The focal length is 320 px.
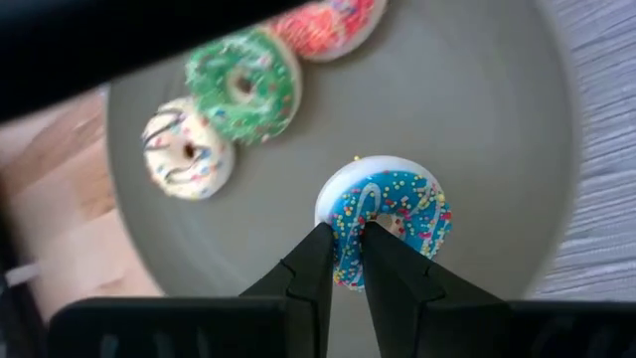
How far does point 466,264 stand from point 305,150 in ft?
0.281

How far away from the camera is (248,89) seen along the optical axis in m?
0.153

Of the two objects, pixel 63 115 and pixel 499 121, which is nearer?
pixel 499 121

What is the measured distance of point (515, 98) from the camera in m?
0.117

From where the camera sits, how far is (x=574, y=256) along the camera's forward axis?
122mm

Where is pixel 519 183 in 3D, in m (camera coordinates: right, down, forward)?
(0.075, 0.001, 0.120)

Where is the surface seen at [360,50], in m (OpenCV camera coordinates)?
(0.017, -0.056, 0.137)

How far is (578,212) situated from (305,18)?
0.132 meters

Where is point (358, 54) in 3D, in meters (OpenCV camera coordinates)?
(0.016, -0.055, 0.138)

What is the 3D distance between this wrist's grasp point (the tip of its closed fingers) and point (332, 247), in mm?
20

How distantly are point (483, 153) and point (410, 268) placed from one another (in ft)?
0.247

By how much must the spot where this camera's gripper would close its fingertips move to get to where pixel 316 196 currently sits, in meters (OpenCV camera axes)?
(-0.012, -0.012, 0.044)

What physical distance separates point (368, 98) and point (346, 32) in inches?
1.12

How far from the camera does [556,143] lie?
4.46 inches

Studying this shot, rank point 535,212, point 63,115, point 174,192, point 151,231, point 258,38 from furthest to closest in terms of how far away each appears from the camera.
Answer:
point 63,115, point 151,231, point 174,192, point 258,38, point 535,212

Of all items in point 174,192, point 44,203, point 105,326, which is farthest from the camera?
point 44,203

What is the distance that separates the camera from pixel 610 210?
4.56 inches

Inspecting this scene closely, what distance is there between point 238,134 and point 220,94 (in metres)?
0.021

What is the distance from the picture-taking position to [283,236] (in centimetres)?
16.1

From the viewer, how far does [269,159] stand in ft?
0.527

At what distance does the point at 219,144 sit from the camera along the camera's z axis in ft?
0.537

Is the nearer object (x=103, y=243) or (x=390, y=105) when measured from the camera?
(x=390, y=105)

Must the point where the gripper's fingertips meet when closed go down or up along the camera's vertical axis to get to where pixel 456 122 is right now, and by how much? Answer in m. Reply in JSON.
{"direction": "up", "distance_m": 0.042}

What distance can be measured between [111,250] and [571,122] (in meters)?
0.285

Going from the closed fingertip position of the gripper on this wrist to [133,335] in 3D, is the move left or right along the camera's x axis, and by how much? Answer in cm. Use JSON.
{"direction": "left", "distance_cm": 3.1}

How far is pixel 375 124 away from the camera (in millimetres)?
140

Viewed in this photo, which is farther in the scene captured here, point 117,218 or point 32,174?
point 32,174
